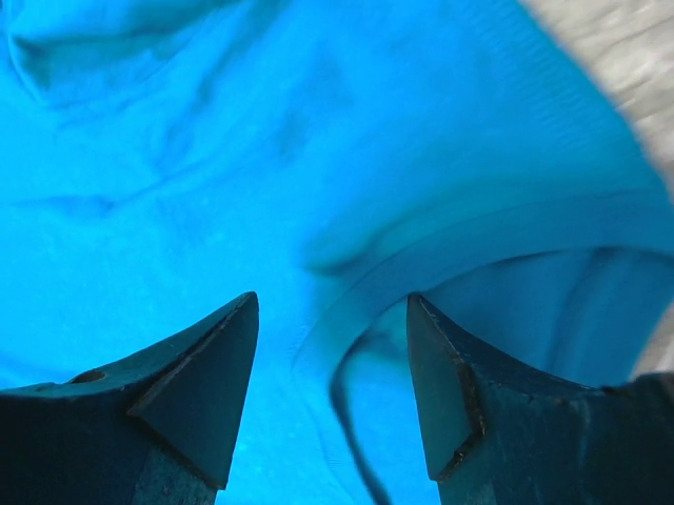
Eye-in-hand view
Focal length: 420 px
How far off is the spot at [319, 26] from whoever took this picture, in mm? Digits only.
133
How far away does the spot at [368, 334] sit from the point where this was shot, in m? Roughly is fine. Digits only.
0.17
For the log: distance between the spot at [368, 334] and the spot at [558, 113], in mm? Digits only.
101
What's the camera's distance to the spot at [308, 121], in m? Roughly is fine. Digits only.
0.14
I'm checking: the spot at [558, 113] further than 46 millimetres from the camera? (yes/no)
Yes.
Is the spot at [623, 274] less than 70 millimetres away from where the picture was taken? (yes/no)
No.
